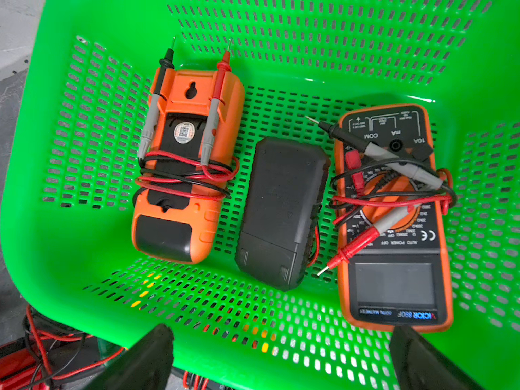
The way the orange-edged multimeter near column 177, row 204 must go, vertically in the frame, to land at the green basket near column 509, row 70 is up.
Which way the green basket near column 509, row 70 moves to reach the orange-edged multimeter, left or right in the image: left.
